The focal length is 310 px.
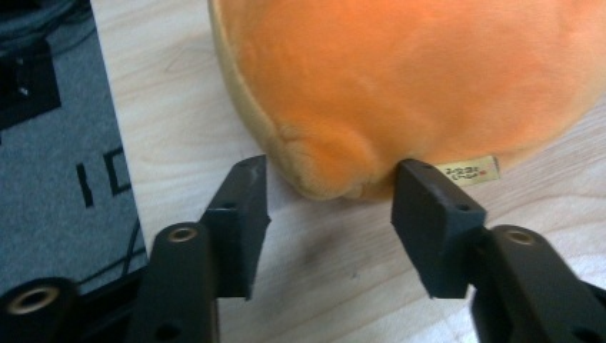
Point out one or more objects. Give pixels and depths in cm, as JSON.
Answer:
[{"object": "orange plush toy", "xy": [429, 79], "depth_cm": 9.6}]

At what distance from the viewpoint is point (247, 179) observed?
0.088m

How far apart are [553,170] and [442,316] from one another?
86 mm

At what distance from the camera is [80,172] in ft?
3.006

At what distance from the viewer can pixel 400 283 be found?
5.05 inches

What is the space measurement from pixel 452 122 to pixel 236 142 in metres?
0.101

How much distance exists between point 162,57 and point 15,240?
101.2 cm

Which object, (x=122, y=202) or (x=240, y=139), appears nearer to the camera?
(x=240, y=139)

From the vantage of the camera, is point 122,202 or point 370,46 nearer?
point 370,46

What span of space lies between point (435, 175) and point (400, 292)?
64mm

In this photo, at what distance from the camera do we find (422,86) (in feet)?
0.320

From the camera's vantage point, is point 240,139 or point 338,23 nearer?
point 338,23

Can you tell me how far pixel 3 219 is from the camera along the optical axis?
0.880 meters

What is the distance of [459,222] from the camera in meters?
0.071

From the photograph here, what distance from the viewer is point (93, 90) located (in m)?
1.029

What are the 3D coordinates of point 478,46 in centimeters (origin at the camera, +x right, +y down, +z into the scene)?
(5.2, -3.7, 9.2)

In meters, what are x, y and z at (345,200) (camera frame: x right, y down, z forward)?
(0.019, 0.013, 0.144)

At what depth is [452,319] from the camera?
0.122 meters
